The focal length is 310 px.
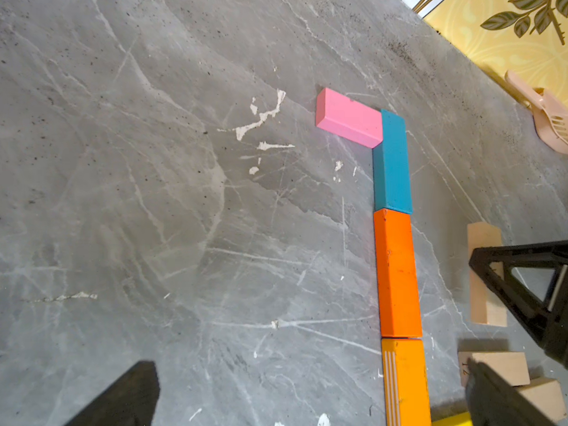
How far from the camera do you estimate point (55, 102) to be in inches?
6.88

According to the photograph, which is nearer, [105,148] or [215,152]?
[105,148]

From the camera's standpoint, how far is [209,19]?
0.234 m

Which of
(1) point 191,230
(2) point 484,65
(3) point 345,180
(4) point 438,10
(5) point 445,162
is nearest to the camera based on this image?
(1) point 191,230

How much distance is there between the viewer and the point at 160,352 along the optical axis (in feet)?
0.547

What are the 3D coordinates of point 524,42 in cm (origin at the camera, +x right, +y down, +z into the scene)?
(34.3, -22.7, 41.6)

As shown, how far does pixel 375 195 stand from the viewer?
261 millimetres

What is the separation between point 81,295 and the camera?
0.159 metres

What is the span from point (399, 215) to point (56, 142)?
229mm

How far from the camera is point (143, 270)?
17.3 cm

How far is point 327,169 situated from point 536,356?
0.928ft

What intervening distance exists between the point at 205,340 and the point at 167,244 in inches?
2.11

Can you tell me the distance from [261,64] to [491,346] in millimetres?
307

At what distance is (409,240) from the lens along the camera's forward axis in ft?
0.812

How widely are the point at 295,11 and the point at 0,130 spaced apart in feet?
0.759

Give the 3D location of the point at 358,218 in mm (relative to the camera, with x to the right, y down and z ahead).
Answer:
(61, 3, 249)

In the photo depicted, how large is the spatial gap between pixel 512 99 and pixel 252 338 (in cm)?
49.8

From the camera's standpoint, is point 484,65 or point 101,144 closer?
point 101,144

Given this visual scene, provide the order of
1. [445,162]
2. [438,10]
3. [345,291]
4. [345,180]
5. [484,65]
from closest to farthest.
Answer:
1. [345,291]
2. [345,180]
3. [445,162]
4. [438,10]
5. [484,65]

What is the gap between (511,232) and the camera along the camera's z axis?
0.345m

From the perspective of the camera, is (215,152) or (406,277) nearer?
(215,152)

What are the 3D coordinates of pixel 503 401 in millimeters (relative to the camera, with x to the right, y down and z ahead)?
(54, 43, 75)

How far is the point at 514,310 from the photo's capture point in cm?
20.8
